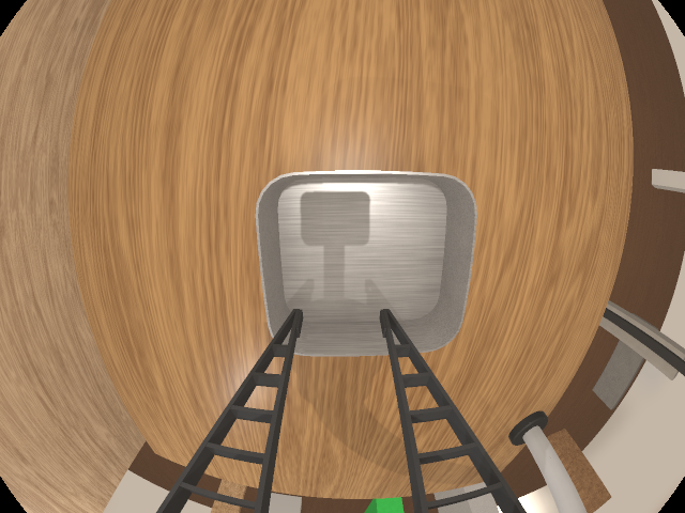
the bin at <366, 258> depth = 9.4 inches.
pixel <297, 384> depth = 11.2 inches.
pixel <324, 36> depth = 7.2 inches.
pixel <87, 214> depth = 8.9 inches.
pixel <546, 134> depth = 7.9 inches.
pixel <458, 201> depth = 7.7 inches.
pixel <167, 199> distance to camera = 8.9 inches.
